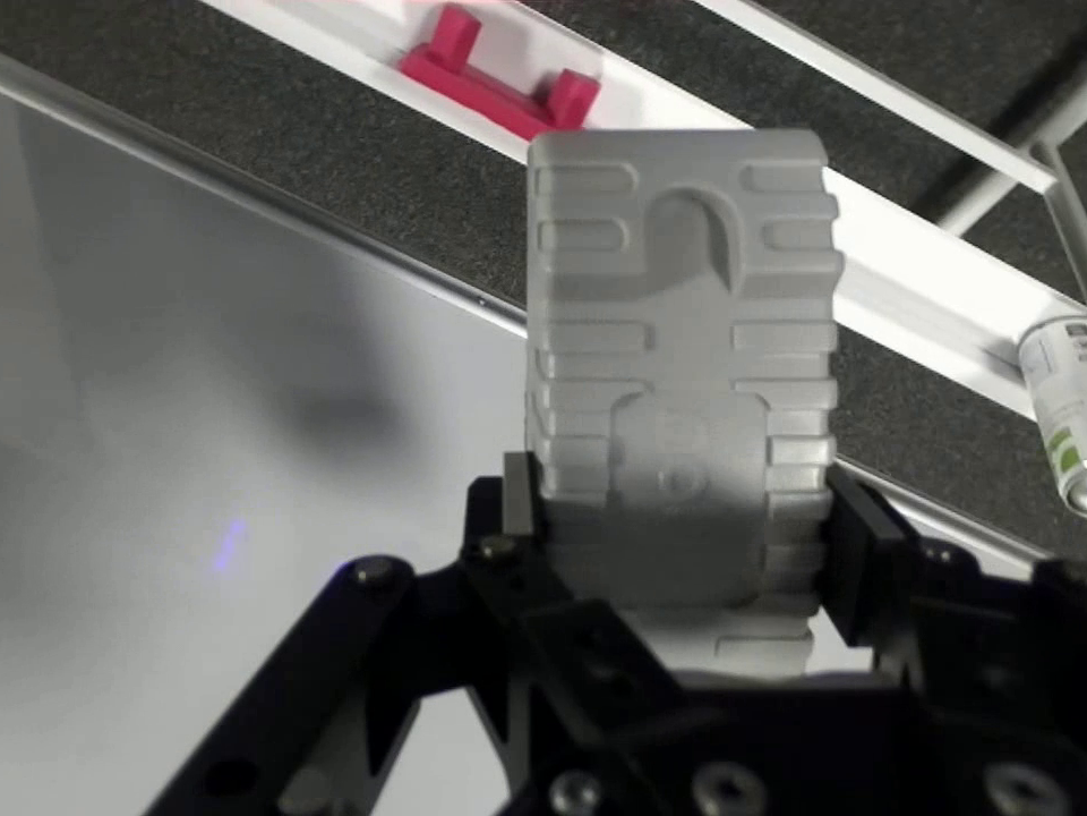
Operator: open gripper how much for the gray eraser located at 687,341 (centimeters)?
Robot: 5.4 cm
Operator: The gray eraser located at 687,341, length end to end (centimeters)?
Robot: 8.6 cm
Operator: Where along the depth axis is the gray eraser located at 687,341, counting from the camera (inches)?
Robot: 5.7 in
